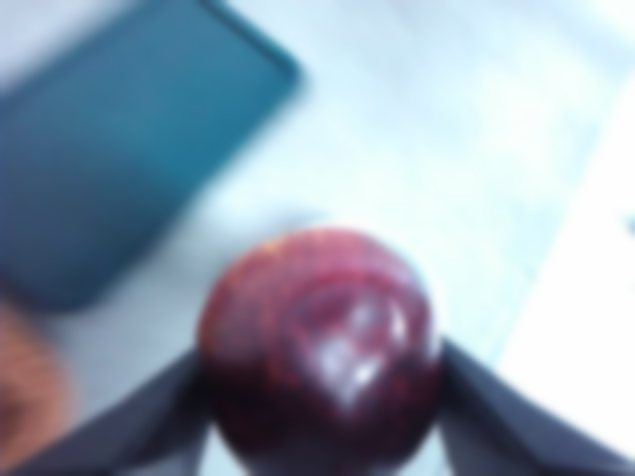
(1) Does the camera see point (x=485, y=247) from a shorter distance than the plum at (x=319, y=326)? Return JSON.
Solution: {"result": false}
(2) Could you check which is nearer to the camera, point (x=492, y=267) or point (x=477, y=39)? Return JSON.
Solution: {"result": "point (x=492, y=267)"}
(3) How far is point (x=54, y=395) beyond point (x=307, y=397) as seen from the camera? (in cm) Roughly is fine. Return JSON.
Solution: {"result_cm": 15}
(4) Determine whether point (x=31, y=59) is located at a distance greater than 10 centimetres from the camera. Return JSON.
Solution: {"result": true}
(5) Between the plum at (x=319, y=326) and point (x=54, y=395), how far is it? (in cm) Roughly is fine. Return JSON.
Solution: {"result_cm": 21}
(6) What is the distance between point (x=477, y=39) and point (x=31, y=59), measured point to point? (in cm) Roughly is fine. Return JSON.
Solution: {"result_cm": 40}
